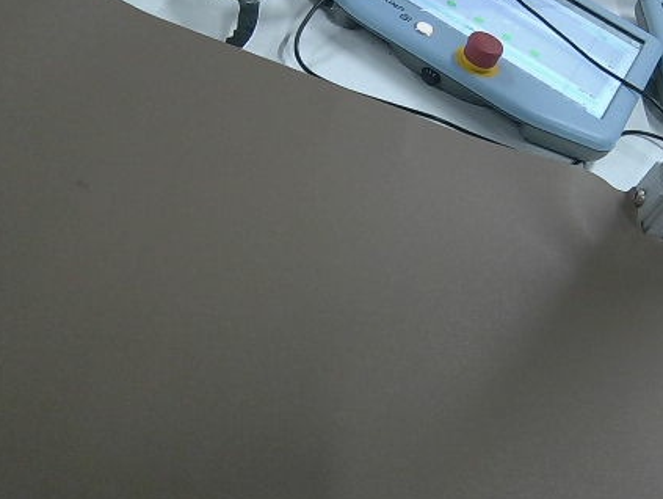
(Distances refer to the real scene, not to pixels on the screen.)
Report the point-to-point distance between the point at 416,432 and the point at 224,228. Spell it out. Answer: Eleven centimetres
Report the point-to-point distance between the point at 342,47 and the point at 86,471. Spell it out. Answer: Forty-three centimetres
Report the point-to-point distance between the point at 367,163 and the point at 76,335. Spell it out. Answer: Fifteen centimetres
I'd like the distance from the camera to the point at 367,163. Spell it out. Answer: Thirty-four centimetres
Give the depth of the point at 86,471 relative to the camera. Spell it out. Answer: Twenty-two centimetres
